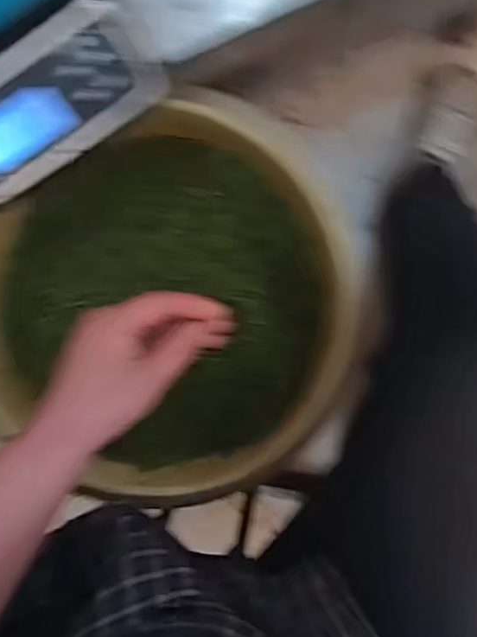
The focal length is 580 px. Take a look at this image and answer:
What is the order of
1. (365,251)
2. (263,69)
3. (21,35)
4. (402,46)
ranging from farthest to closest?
(365,251) > (402,46) > (263,69) > (21,35)

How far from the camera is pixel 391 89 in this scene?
0.770 m

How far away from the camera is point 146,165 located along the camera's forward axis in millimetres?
575

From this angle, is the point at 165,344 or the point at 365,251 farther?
the point at 365,251

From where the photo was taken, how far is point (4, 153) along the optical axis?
0.372 m

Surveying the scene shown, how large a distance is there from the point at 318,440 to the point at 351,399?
4.7 cm

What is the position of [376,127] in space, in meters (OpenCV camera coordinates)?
(0.193, -0.268, 0.793)

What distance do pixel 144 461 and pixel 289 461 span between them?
15.7 centimetres

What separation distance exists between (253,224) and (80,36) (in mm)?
242

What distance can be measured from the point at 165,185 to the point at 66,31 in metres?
0.242

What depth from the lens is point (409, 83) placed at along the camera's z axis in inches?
29.97

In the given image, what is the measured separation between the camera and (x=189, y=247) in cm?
54.3

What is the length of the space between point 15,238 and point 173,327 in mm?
233

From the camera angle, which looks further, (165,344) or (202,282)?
(202,282)

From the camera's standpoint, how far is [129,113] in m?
0.372

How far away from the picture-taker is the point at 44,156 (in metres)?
0.376

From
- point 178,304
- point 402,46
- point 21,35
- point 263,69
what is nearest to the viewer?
point 21,35

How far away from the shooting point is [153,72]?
361 mm

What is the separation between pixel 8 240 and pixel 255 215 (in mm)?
227

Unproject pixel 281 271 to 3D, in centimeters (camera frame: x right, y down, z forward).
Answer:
(4.2, -4.5, 55.8)

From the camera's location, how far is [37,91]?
1.189 ft

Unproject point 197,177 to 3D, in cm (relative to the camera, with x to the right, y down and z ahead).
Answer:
(-4.1, -14.5, 59.8)

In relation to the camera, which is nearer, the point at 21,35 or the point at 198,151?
the point at 21,35
